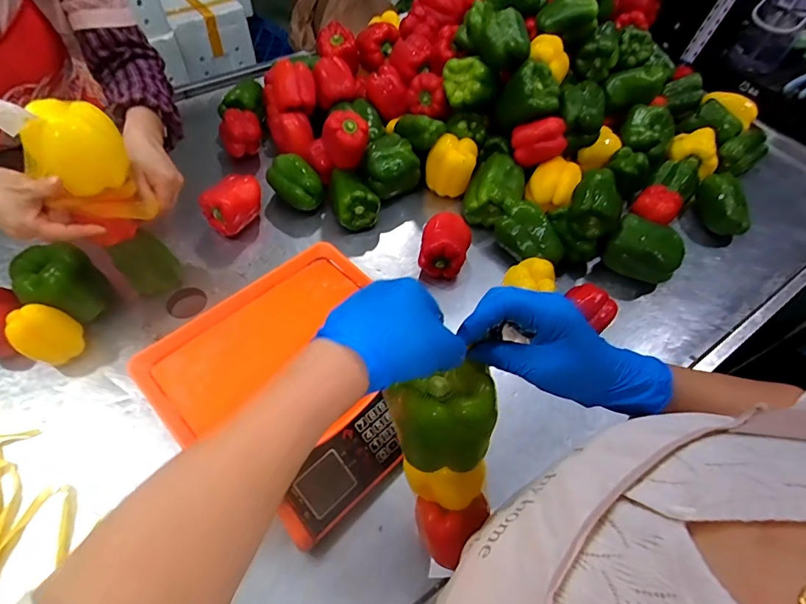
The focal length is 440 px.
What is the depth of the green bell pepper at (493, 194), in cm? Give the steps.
Edges: (520, 166), (466, 221)
Actual span ≈ 14.0 cm
Span in the image = sqrt((520 - 466)^2 + (221 - 166)^2) = 77 px
Distance from the camera = focal length * actual span / span in the image = 440 * 14.0 / 77 = 80.0 cm
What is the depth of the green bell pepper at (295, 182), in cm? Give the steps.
Edges: (273, 158), (318, 207)
Actual span ≈ 12.2 cm
Span in the image = sqrt((318 - 273)^2 + (207 - 158)^2) = 67 px
Distance from the camera = focal length * actual span / span in the image = 440 * 12.2 / 67 = 80.1 cm
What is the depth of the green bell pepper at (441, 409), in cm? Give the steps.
Edges: (398, 437), (497, 403)
Actual span ≈ 8.9 cm
Span in the image = sqrt((497 - 398)^2 + (437 - 403)^2) = 105 px
Distance from the camera = focal length * actual span / span in the image = 440 * 8.9 / 105 = 37.3 cm
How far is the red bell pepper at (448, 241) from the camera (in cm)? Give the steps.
Edges: (445, 211), (445, 280)
Actual span ≈ 11.6 cm
Span in the image = 280 - 211 = 69 px
Distance from the camera = focal length * actual span / span in the image = 440 * 11.6 / 69 = 74.0 cm
